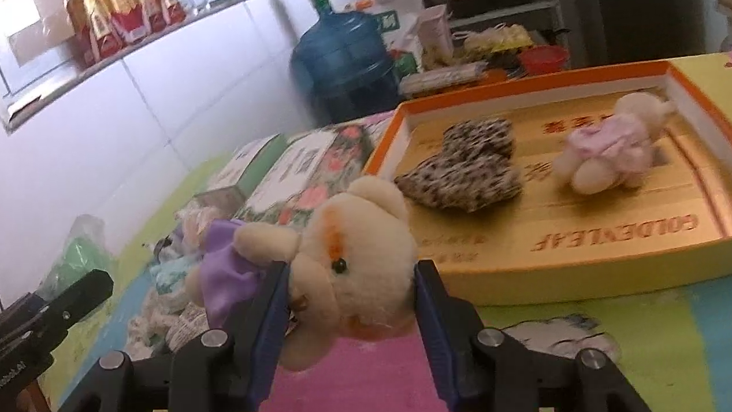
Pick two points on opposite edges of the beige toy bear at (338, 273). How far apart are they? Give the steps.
True size ≈ 4.6 cm
Endpoints: (314, 211), (365, 339)
Size in pixels = √((365 - 314)² + (339 - 211)²) = 138 px
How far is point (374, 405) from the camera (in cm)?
15.4
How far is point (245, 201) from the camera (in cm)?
27.2
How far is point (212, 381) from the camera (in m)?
0.063
